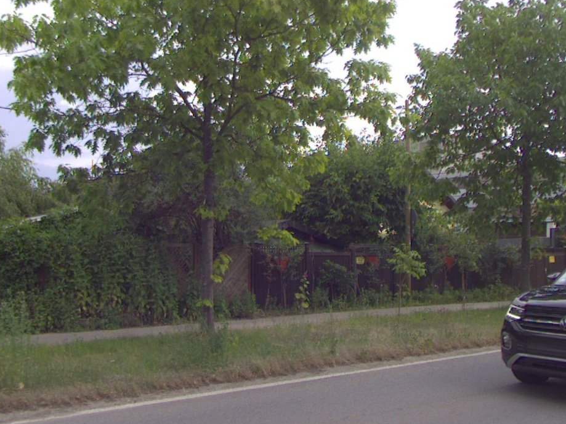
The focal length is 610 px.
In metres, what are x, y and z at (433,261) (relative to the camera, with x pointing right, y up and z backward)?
(5.04, -1.66, -21.39)

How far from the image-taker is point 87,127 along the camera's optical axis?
371 inches

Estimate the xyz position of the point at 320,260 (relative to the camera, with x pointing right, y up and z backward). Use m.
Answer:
(1.10, -1.42, -18.68)

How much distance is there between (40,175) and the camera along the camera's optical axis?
17265 millimetres

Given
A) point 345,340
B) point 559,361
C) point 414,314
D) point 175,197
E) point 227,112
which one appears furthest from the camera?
point 175,197

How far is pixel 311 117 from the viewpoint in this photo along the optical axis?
9.65 meters

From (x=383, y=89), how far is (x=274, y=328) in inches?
163

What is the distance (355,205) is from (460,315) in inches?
320

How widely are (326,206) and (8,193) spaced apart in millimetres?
9551

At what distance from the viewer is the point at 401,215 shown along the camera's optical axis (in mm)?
20635

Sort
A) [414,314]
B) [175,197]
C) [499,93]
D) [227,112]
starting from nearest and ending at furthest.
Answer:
[227,112] < [414,314] < [499,93] < [175,197]

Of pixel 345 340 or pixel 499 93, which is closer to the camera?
pixel 345 340

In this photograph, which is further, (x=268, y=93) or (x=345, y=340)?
(x=268, y=93)

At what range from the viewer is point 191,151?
1181 centimetres

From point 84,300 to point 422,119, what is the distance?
8.72 meters

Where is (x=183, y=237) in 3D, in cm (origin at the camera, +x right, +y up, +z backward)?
(-265, -66, -1580)

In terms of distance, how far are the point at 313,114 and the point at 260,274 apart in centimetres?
831

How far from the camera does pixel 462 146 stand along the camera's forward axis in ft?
53.6

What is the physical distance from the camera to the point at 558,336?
272 inches

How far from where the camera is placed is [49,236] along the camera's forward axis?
13.4 meters

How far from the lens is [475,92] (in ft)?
42.8

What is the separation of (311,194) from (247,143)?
37.2 ft

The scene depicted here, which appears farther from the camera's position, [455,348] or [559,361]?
[455,348]
